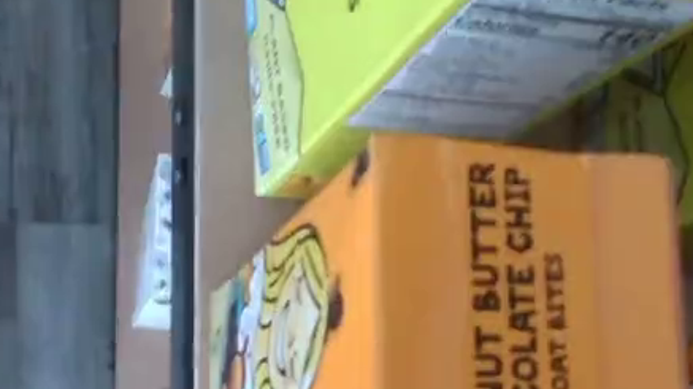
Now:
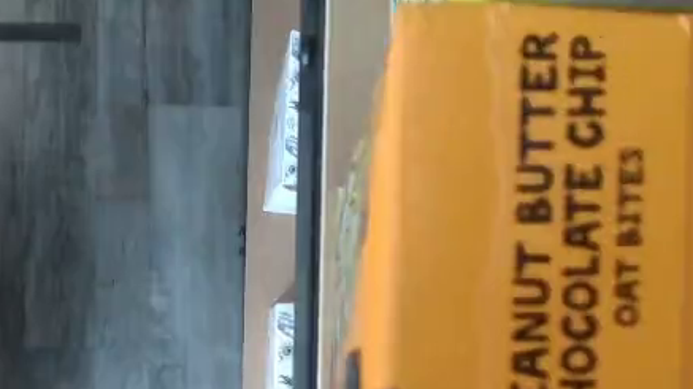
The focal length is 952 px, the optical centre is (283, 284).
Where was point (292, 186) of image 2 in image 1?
[164, 301]
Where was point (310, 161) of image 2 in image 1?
[182, 275]
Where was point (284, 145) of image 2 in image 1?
[153, 261]
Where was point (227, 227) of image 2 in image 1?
[96, 343]
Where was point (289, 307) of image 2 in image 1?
out of view
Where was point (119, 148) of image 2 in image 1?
out of view
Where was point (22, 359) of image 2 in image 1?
out of view
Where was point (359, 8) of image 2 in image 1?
[226, 133]
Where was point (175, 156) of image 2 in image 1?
[42, 273]
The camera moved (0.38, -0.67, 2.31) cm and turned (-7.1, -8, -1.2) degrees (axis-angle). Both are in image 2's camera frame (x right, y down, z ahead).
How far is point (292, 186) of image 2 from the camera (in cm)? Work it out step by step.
In image 1: (164, 301)
Lens distortion: small
Corrected for the turn = (164, 301) rotated by (7.1, 8, 1.2) degrees = (298, 182)
Disparity in x = 298 - 292 = 6 px, too small to triangulate
Depth by eye ~ 72.5 cm
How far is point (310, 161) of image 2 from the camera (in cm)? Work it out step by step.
In image 1: (182, 275)
Lens distortion: small
Corrected for the turn = (182, 275) rotated by (7.1, 8, 1.2) degrees = (317, 156)
Disparity in x = 317 - 310 = 7 px, too small to triangulate
Depth by eye ~ 29.4 cm
